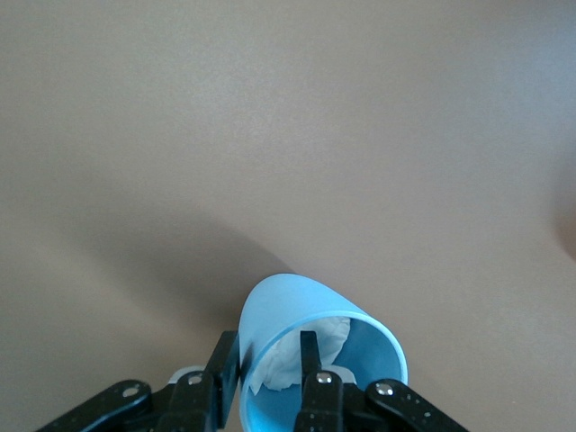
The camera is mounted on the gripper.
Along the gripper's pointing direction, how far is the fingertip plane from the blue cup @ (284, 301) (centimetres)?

Roughly 1.5 cm ahead of the tips.

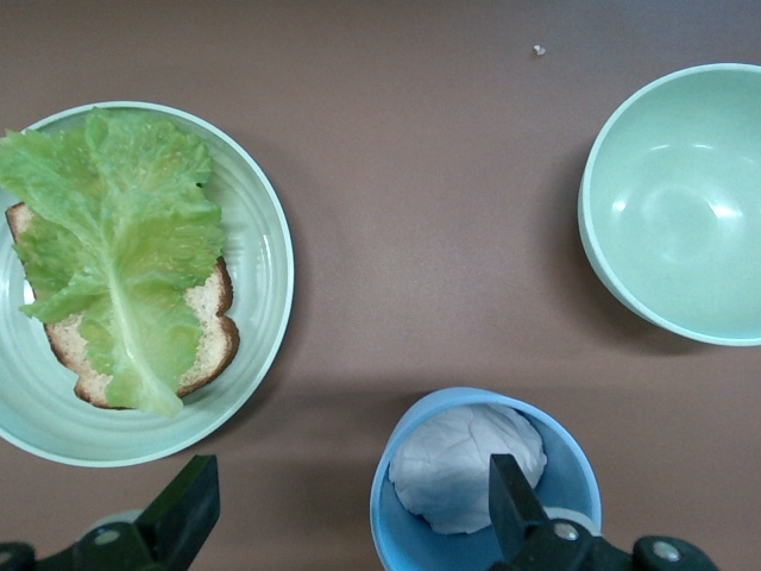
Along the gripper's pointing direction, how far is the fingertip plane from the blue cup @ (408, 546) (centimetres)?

Roughly 1.8 cm ahead of the tips.

